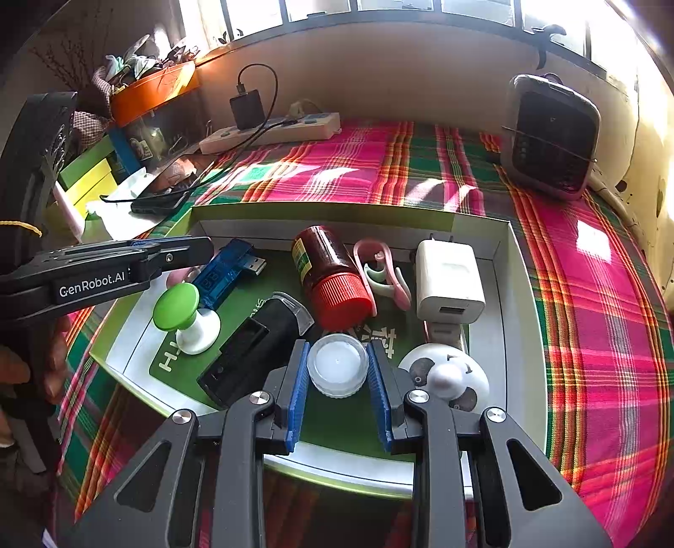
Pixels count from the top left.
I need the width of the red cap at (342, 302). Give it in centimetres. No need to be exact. 3 centimetres
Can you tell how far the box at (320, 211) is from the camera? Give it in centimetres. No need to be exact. About 17 centimetres.
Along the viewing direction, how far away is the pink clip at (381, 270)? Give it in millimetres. It's about 149 millimetres away.
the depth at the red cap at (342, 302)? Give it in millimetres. 119 millimetres.
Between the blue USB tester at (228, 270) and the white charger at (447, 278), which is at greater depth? The more distant is the blue USB tester.
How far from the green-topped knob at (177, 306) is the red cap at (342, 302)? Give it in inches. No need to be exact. It comes to 4 inches.
